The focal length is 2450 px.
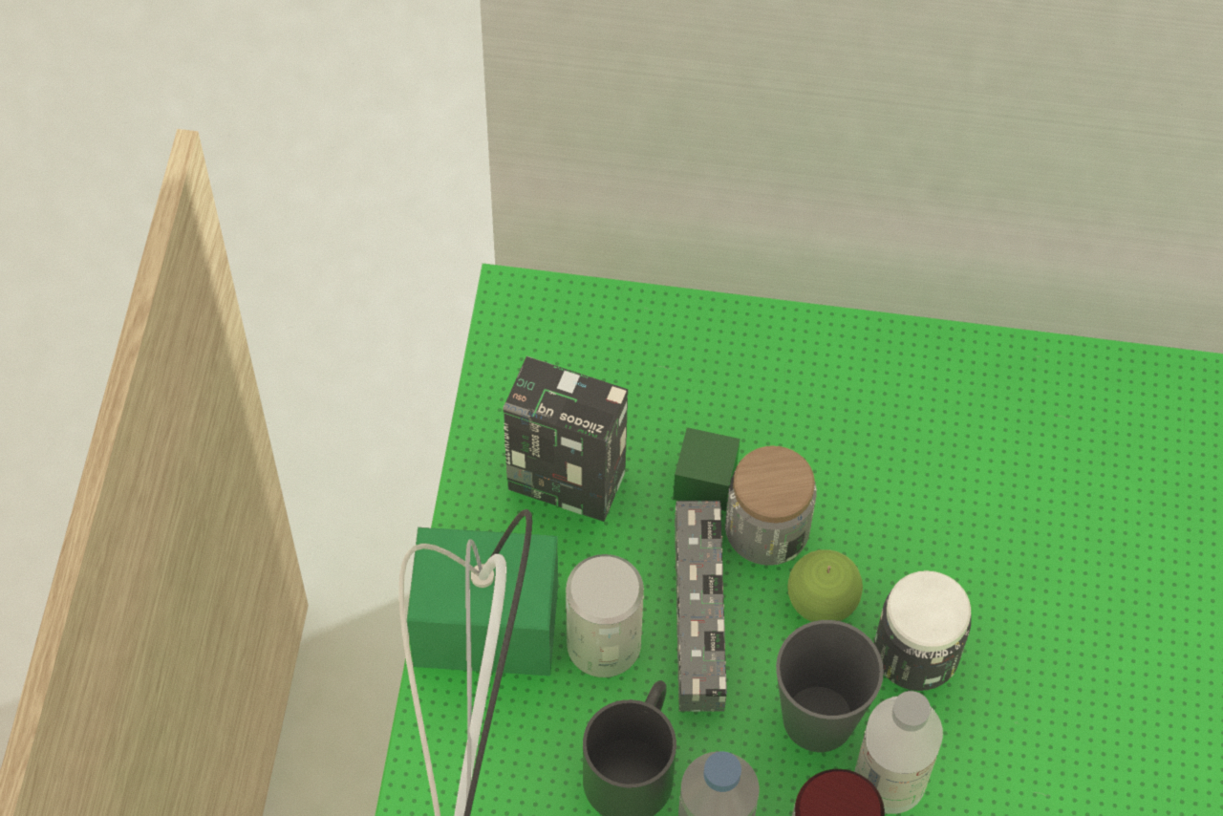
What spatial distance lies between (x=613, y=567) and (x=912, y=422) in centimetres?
37.3

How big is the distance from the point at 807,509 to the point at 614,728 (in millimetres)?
258

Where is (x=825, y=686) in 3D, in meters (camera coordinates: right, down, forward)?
(0.189, 0.246, 2.164)

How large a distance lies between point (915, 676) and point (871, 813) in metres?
0.178

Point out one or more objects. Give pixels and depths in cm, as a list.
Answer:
- block [705, 467]: 222.0 cm
- cup [826, 682]: 215.8 cm

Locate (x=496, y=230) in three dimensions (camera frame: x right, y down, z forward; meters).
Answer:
(-0.119, -0.183, 2.532)

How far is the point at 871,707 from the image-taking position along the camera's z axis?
7.090 feet

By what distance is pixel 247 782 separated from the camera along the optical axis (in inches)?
115.12

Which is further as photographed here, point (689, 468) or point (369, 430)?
point (369, 430)

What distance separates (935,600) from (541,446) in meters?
0.370

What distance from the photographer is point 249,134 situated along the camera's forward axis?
3.557 meters

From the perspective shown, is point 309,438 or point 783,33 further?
point 309,438

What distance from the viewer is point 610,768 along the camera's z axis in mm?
2126

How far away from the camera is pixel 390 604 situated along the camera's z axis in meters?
3.193

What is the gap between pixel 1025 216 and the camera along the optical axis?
2.380 metres

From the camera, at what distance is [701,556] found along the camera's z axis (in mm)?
2187

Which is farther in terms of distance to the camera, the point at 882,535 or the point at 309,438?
the point at 309,438

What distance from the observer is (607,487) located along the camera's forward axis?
2199mm
